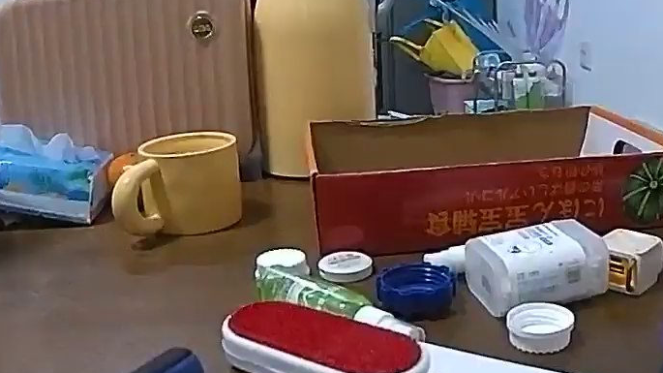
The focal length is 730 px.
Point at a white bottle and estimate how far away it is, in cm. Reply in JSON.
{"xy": [556, 259], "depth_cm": 47.4}
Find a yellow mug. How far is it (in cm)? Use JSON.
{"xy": [185, 175], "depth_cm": 62.6}
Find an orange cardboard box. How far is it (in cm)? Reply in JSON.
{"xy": [416, 184], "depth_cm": 57.4}
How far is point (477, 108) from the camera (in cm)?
276.9
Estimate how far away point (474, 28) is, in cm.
293.3
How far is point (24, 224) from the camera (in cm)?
66.7
